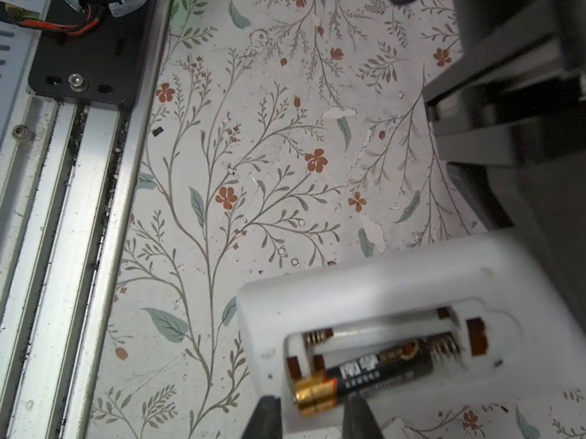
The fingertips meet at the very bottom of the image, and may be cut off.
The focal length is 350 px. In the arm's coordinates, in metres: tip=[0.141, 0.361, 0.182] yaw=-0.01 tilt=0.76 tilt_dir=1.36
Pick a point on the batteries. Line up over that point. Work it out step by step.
Batteries: at (380, 369)
Going straight down, the gripper lands at: (303, 409)
Gap right in the image: about 0.023 m
Gap up in the image: about 0.010 m
Image right, in the arm's axes = (cos(yaw), sin(yaw)) = (cos(-0.01), sin(-0.01)) = (1.000, -0.010)
Image up, in the arm's axes = (-sin(yaw), cos(yaw)) = (0.010, 1.000)
Move = gap right * image right + gap up * image up = 0.023 * (1.000, -0.010) + 0.010 * (0.010, 1.000) = (0.023, 0.010) m
Target = tip + move = (0.141, 0.361) + (0.023, 0.010) = (0.164, 0.371) m
Length of the move = sqrt(0.023^2 + 0.010^2) = 0.025 m
Lined up before the move (within 0.02 m)? 0.025 >= 0.02, so no
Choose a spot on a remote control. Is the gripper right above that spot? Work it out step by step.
Remote control: at (385, 281)
Going straight down, the gripper lands at: (303, 409)
Gap right in the image: about 0.022 m
Gap up in the image: about 0.034 m
Image right, in the arm's axes = (cos(yaw), sin(yaw)) = (cos(-0.01), sin(-0.01)) = (1.000, -0.010)
Image up, in the arm's axes = (-sin(yaw), cos(yaw)) = (0.010, 1.000)
Move = gap right * image right + gap up * image up = 0.022 * (1.000, -0.010) + 0.034 * (0.010, 1.000) = (0.022, 0.034) m
Target = tip + move = (0.141, 0.361) + (0.022, 0.034) = (0.163, 0.395) m
Length of the move = sqrt(0.022^2 + 0.034^2) = 0.040 m
Lined up (within 0.02 m)? 0.040 >= 0.02, so no
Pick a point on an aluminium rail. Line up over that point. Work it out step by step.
Aluminium rail: at (73, 237)
Going straight down, the gripper lands at: (303, 409)
Gap right in the image: about -0.134 m
Gap up in the image: about 0.075 m
Image right, in the arm's axes = (cos(yaw), sin(yaw)) = (cos(-0.01), sin(-0.01)) = (1.000, -0.010)
Image up, in the arm's axes = (-sin(yaw), cos(yaw)) = (0.010, 1.000)
Move = gap right * image right + gap up * image up = -0.134 * (1.000, -0.010) + 0.075 * (0.010, 1.000) = (-0.133, 0.076) m
Target = tip + move = (0.141, 0.361) + (-0.133, 0.076) = (0.008, 0.437) m
Length of the move = sqrt((-0.133)^2 + 0.076^2) = 0.153 m
Lined up before the move (within 0.02 m)? 0.153 >= 0.02, so no
